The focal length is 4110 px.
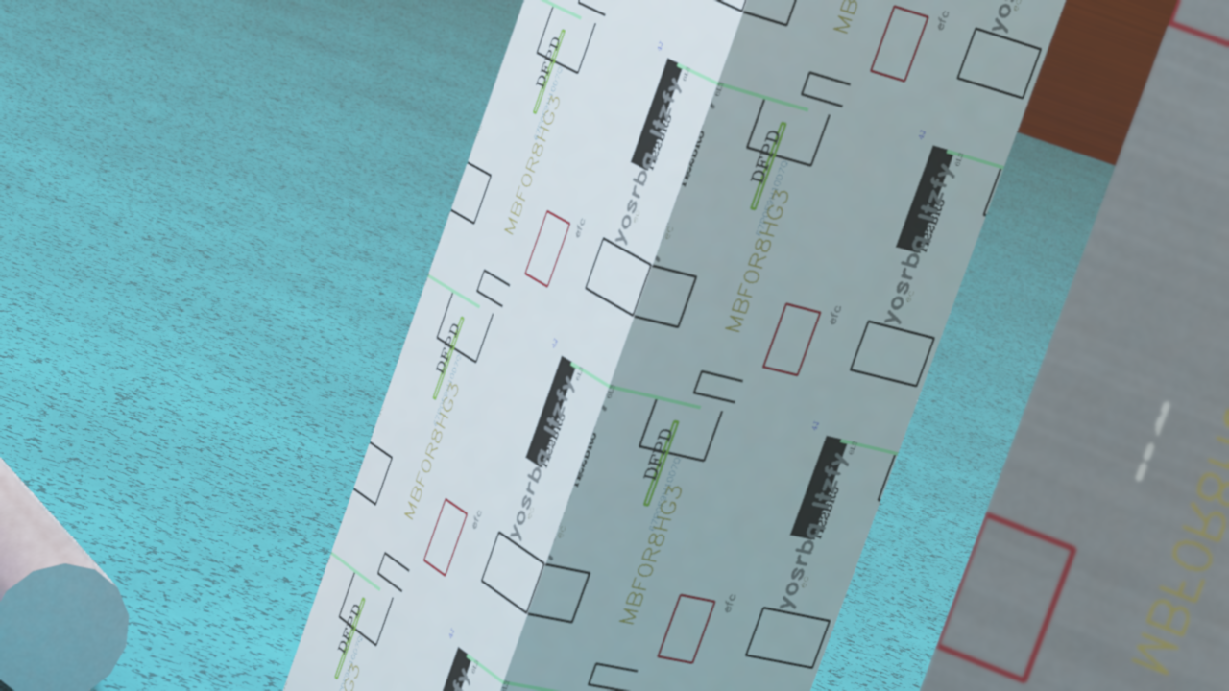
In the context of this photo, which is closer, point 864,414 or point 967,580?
point 967,580

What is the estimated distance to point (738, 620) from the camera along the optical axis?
2.489 ft

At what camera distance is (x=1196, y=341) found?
458 mm

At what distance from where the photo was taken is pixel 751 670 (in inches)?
30.08

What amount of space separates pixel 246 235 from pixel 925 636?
0.35 m

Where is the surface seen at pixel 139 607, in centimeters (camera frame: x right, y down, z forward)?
(-9.7, 5.4, 84.3)

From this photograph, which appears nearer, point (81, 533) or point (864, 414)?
point (864, 414)

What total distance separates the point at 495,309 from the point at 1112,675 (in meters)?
0.31

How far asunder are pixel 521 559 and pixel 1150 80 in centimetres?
29.7

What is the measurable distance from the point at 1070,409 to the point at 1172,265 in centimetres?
2.0

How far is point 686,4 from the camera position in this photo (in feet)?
2.39

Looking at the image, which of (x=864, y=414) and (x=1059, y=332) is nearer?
(x=1059, y=332)

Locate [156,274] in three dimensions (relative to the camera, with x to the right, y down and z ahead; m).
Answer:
(-0.138, -0.022, 1.235)

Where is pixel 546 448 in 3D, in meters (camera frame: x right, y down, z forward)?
(-0.012, 0.019, 0.738)

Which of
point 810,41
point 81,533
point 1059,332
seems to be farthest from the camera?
point 81,533

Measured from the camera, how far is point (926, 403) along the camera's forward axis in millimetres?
1542

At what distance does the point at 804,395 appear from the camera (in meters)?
0.75

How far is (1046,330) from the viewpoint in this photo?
192.3 cm

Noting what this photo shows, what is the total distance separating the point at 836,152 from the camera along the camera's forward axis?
0.74 m

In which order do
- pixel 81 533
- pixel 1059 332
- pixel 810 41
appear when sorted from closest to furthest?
pixel 1059 332
pixel 810 41
pixel 81 533

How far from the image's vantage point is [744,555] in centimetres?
75.5

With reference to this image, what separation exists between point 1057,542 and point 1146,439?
0.02 meters

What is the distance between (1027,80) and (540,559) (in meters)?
0.13
